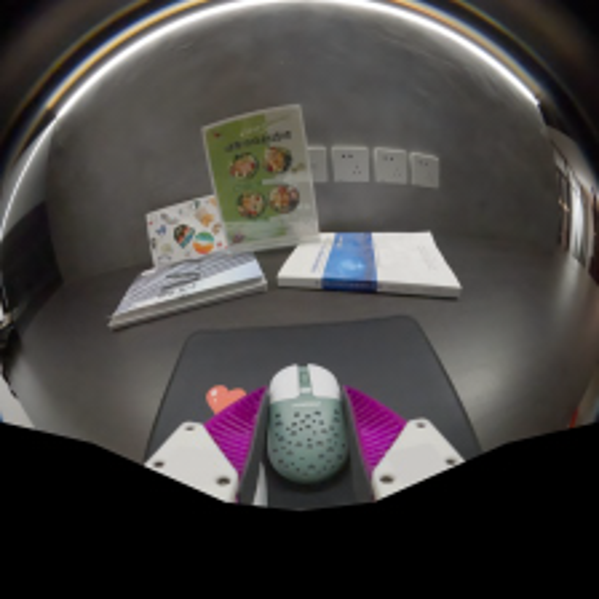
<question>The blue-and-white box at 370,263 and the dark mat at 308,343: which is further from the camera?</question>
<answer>blue-and-white box</answer>
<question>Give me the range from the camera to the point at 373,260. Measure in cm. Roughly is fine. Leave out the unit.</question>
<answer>39</answer>
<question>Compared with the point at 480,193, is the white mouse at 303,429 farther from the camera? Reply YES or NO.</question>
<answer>NO</answer>
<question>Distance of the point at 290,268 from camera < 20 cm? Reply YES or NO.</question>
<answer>NO</answer>
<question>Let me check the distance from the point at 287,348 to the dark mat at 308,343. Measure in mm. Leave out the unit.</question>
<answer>25</answer>
